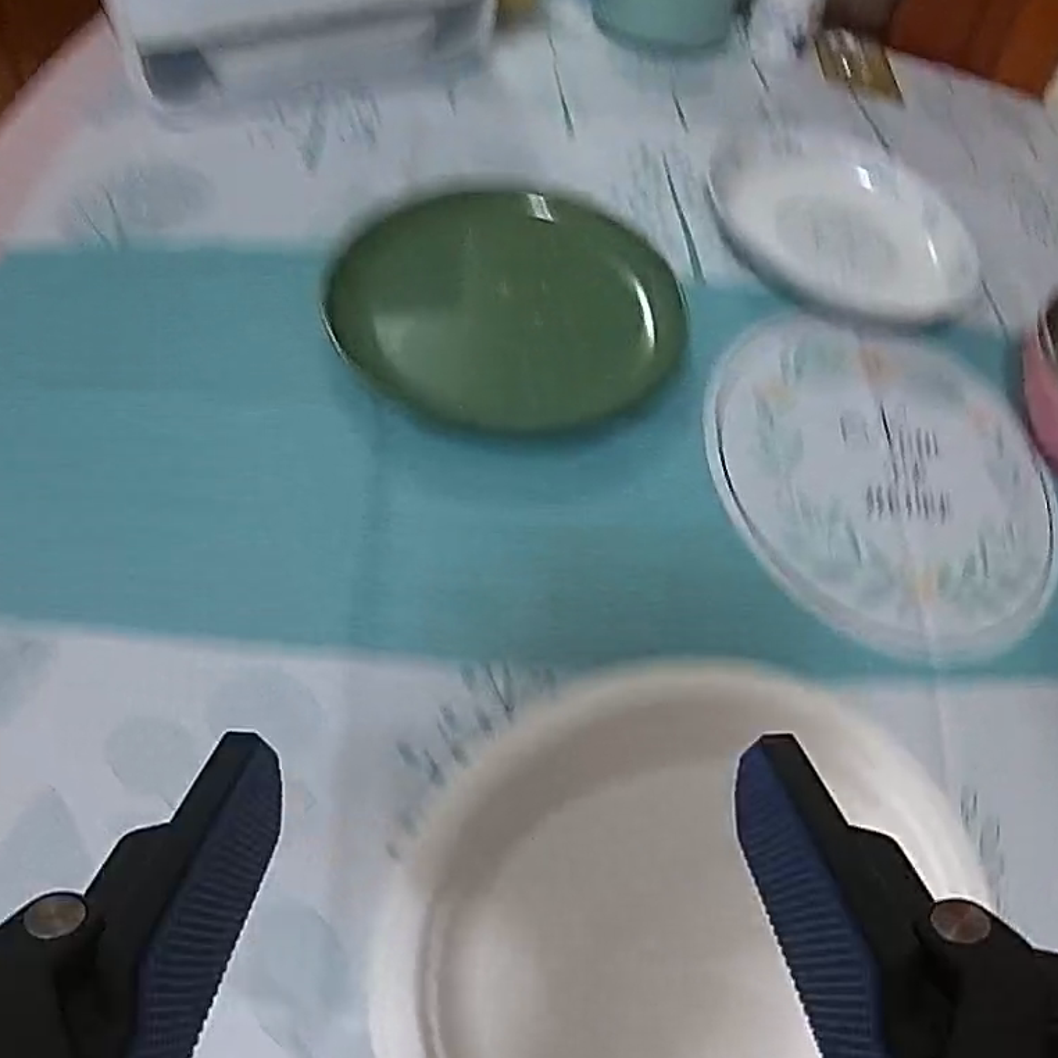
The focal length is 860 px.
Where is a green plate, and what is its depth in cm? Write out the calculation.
Location: (500, 308)
Endpoints: (326, 287), (685, 332)
Span in pixels = sqrt((685 - 326)^2 + (332 - 287)^2) = 362 px
Real span ≈ 17.1 cm
Distance from the camera = focal length * real span / span in pixels = 860 * 17.1 / 362 = 40.6 cm
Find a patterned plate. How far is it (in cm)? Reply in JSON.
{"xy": [886, 485], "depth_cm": 37.8}
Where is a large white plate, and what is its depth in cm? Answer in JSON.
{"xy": [592, 1042], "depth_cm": 24.6}
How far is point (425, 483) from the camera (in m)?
0.356
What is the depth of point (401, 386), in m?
0.373
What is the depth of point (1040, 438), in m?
0.389
